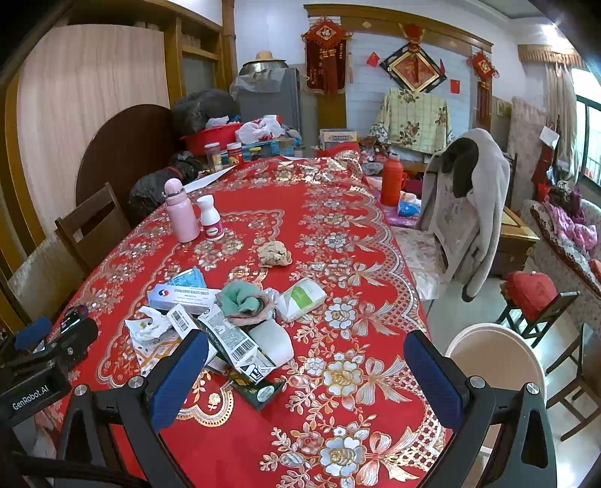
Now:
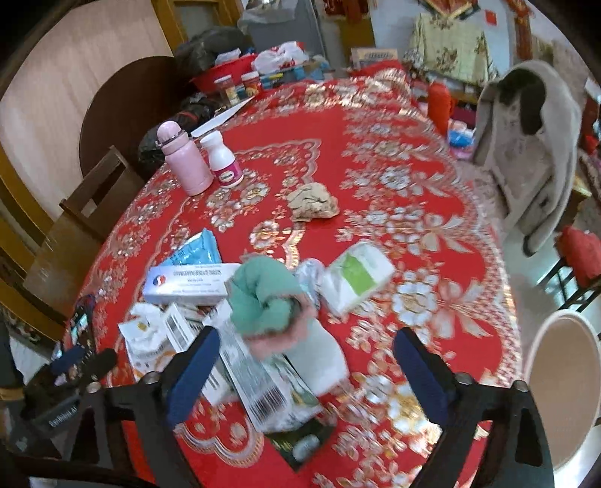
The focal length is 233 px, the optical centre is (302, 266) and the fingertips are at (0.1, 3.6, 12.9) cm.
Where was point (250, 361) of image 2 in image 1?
[233, 330]
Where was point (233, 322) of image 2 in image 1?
[222, 311]
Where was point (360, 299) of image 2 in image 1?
[302, 312]
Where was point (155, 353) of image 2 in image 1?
[155, 342]
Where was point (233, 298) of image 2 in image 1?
[222, 299]
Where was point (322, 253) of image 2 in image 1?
[278, 286]
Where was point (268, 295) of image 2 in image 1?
[245, 296]
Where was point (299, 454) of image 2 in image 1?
[261, 396]
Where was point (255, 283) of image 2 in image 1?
[236, 293]
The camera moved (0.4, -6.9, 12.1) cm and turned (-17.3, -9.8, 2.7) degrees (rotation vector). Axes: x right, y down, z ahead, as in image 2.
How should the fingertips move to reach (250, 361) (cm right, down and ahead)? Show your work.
Match in image 1: (233, 330)
Lens distortion: small
Corrected for the turn = (233, 330) rotated by (17.3, 9.8, -2.7) degrees = (278, 259)
Disparity in y = 259 − 361 = -102 px
Pixels from centre = 259 − 266 = -7 px
Depth = (focal length × move down − pixels from centre × move ahead) / disparity = (233 × (-6.9) − (-7) × 12.1) / (-102) = (-1607.7 − (-84.7)) / (-102) = -1523 / (-102) = 14.9 cm
Right of the camera ≈ -3.6 cm
Down from the camera ≈ 6.6 cm
From the fingertips = (right, down, depth) − fingertips = (-3.6, 6.6, 14.9) − (0.1, 3.6, 12.9) = (-3.7, 3.0, 2.0) cm
Is that point where the fingertips would close? no
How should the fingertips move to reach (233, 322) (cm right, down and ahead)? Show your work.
Match in image 1: (222, 311)
Lens distortion: small
Corrected for the turn = (222, 311) rotated by (17.3, 9.8, -2.7) degrees = (266, 242)
Disparity in y = 242 − 322 = -80 px
Pixels from centre = 242 − 266 = -24 px
Depth = (focal length × move down − pixels from centre × move ahead) / disparity = (233 × (-6.9) − (-24) × 12.1) / (-80) = (-1607.7 − (-290.4)) / (-80) = -1317.3 / (-80) = 16.5 cm
Right of the camera ≈ -5.2 cm
Down from the camera ≈ 4.1 cm
From the fingertips = (right, down, depth) − fingertips = (-5.2, 4.1, 16.5) − (0.1, 3.6, 12.9) = (-5.3, 0.5, 3.6) cm
Is that point where the fingertips would close? no
